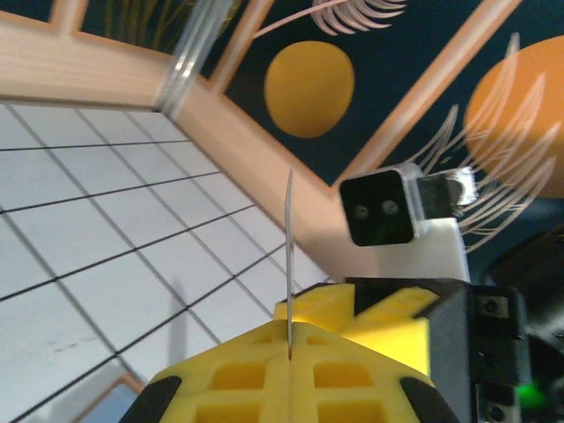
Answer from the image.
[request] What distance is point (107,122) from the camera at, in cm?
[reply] roughly 60.7 centimeters
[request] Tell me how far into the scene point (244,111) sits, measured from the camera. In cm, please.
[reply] roughly 72.8 centimeters
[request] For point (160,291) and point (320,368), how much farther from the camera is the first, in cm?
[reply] roughly 34.0 centimeters
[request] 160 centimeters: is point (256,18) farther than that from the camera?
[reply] no
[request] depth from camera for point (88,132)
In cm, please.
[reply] roughly 55.4 centimeters
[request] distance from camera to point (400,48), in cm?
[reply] roughly 57.7 centimeters
